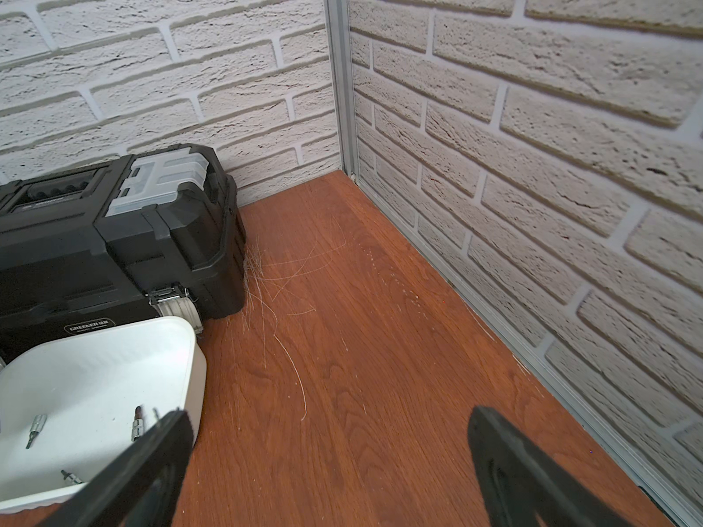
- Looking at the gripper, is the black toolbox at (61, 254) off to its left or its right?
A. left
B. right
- A. left
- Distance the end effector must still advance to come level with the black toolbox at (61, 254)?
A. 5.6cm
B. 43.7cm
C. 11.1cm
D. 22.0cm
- D. 22.0cm
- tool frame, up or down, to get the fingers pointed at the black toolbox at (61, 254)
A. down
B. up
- A. down
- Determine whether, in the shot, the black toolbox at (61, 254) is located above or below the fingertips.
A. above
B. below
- A. above
